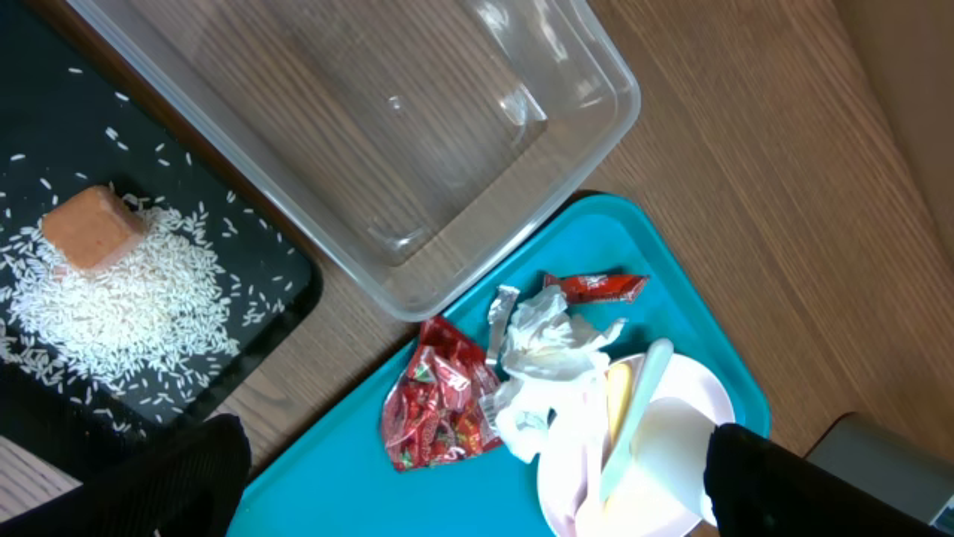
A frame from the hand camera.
Operator check: the black tray at <61, 105> left or right of TCP?
Answer: Hmm, left.
How far forward is the black tray at <61, 105>, measured from the fingertips along where the gripper points in m?
Answer: Roughly 0.218 metres.
Would the jaws have to travel up or down in the wrist-cam image to be aimed directly at the black tray at <61, 105>?
Answer: It's up.
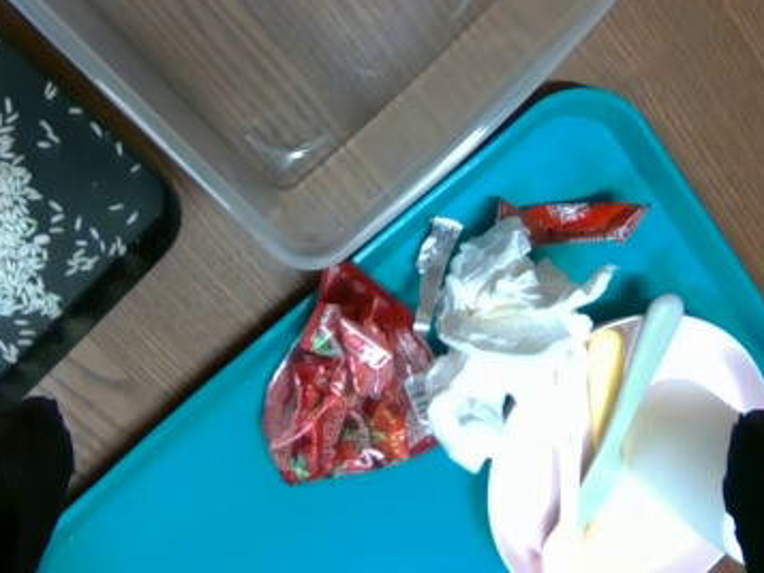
Operator check: the pink plate at <651, 541> left or right of TCP?
Answer: Hmm, right.
How far forward is the pink plate at <651, 541>, measured from the fingertips along where the gripper points in m?
Answer: Roughly 0.216 metres.
Would the jaws have to travel up or down in the wrist-cam image to be aimed directly at the pink plate at <651, 541>?
Answer: It's down.
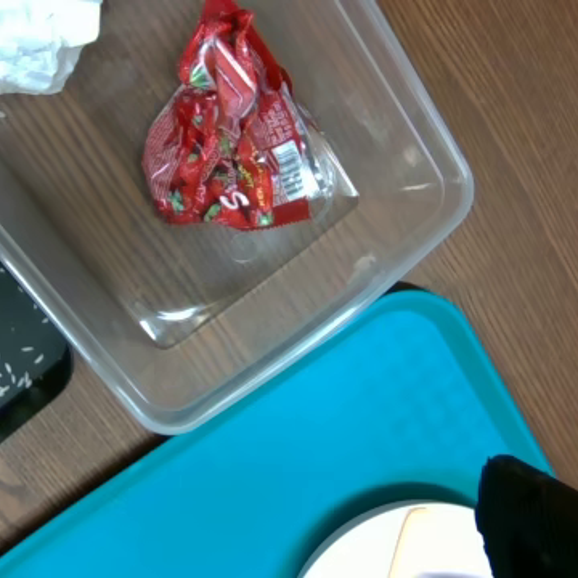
How far forward is the shiny red snack wrapper at <225, 161>, measured from the fingertips along where the gripper points in m?
Answer: Roughly 0.219 metres.
